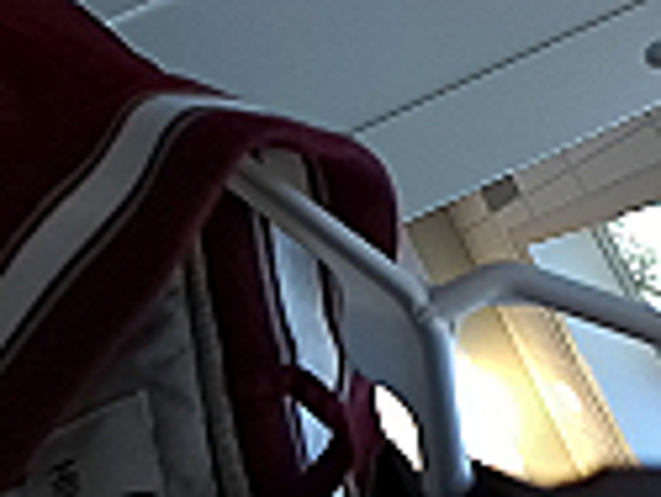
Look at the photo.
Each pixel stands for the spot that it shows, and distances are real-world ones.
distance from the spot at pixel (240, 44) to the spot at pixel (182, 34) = 4.7 cm
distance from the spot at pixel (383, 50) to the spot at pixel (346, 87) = 4.4 cm
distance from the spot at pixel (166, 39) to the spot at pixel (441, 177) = 25.6 cm
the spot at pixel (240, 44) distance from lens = 39.6 cm
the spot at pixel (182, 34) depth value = 38.7 cm
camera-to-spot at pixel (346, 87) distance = 41.5 cm
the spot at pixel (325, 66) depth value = 41.0 cm
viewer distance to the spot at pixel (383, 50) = 41.2 cm
